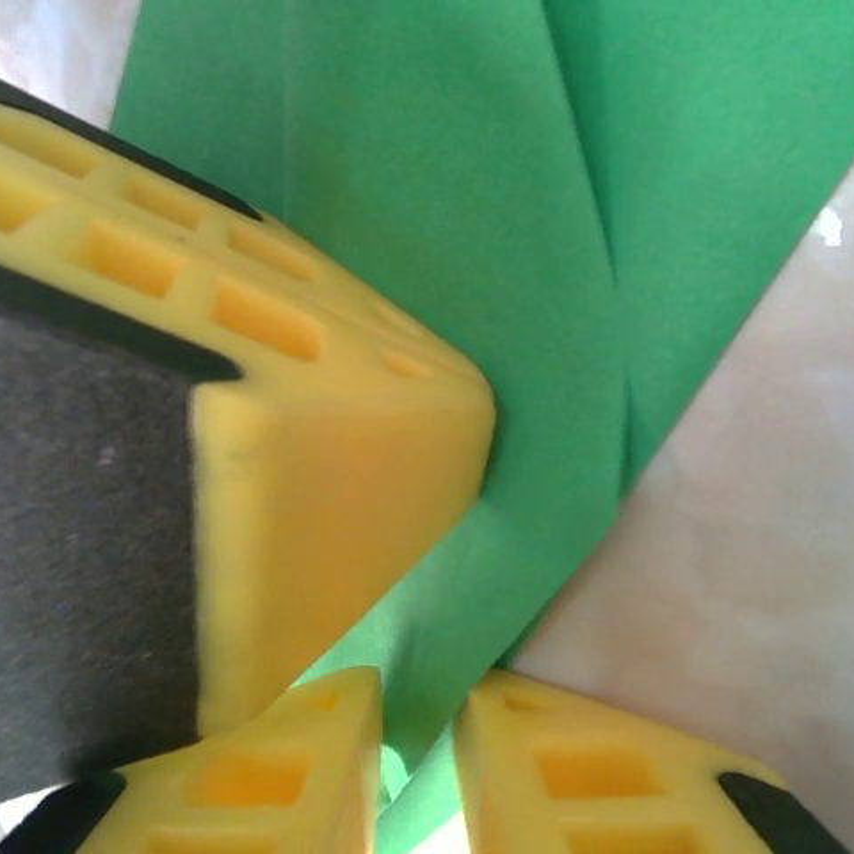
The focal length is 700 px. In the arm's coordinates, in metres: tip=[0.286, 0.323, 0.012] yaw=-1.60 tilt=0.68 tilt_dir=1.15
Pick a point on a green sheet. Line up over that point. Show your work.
Green sheet: pixel (474, 152)
Going straight down, the gripper lands at: (425, 699)
Offset right in the picture ~ 0.010 m
Offset up in the picture ~ 0.067 m
Picture right, in the arm's axes = (cos(yaw), sin(yaw)) = (cos(-1.60), sin(-1.60)) = (-0.029, -1.000)
Picture up, in the arm's axes = (-sin(yaw), cos(yaw)) = (1.000, -0.029)
Move = offset right * picture right + offset up * picture up = 0.010 * (-0.029, -1.000) + 0.067 * (1.000, -0.029) = (0.067, -0.012) m
Goal = tip + move = (0.286, 0.323) + (0.067, -0.012) = (0.353, 0.311) m
Length of the move = sqrt(0.067**2 + (-0.012)**2) = 0.068 m
Lined up to begin with (within 0.02 m)? 0.068 >= 0.02, so no
